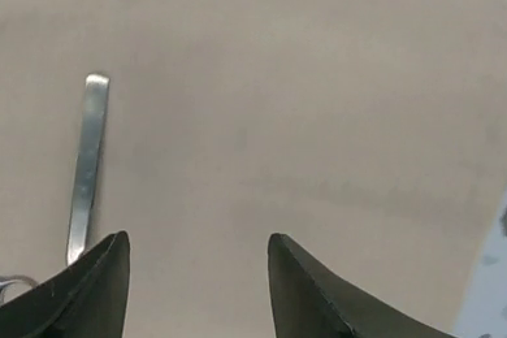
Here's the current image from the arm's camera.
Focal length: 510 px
In the pointing direction, the distance still to close between the jaws and the tweezers at [85, 165] is 3.0 in.
The tweezers at [85, 165] is positioned to the gripper's left.
